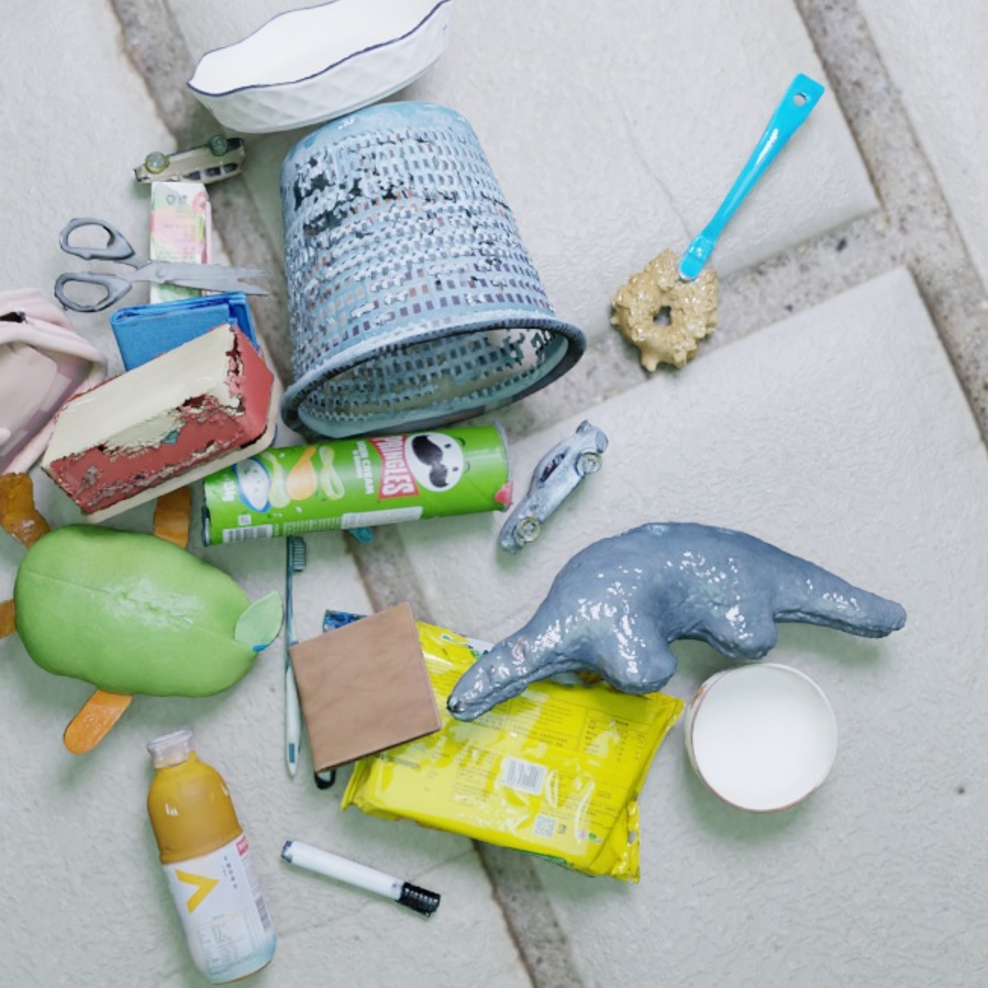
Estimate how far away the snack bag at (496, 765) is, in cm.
107.1
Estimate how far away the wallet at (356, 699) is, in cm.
104.7
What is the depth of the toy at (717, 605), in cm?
104.3
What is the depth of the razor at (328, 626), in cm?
109.7
